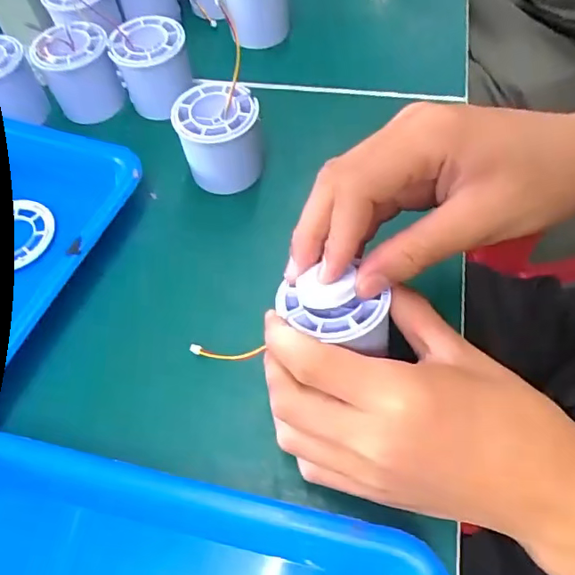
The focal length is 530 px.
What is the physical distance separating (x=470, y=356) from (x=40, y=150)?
31.7 cm

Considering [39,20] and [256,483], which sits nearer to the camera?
[256,483]

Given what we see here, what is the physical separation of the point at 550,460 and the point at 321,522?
9.9 cm

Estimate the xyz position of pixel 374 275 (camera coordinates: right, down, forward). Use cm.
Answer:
(4.0, -0.5, 24.1)

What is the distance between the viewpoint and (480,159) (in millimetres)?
222

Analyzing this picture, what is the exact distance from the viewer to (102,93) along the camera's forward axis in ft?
1.303

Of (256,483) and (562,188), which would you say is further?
(256,483)

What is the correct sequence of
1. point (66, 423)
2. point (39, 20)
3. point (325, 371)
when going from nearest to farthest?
point (325, 371) < point (66, 423) < point (39, 20)

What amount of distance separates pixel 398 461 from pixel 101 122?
344 mm

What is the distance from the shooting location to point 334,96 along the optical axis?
1.351 feet

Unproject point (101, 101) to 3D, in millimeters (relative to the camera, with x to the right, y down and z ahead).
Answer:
(-141, -141, 403)

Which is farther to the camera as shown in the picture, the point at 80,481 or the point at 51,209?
the point at 51,209

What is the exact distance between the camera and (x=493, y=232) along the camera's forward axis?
0.758ft

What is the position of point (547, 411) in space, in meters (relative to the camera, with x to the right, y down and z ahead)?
(0.109, 0.052, 0.220)

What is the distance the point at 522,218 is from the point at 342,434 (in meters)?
0.122

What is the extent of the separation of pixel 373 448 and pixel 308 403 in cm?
3.4

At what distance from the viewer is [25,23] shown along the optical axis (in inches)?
17.48

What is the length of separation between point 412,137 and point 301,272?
0.080 metres

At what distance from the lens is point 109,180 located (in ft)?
1.153

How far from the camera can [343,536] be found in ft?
0.759

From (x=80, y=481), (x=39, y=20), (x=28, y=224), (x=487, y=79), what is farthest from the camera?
(x=487, y=79)

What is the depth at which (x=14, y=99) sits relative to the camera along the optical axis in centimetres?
40.7

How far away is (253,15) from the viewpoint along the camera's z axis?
424 mm
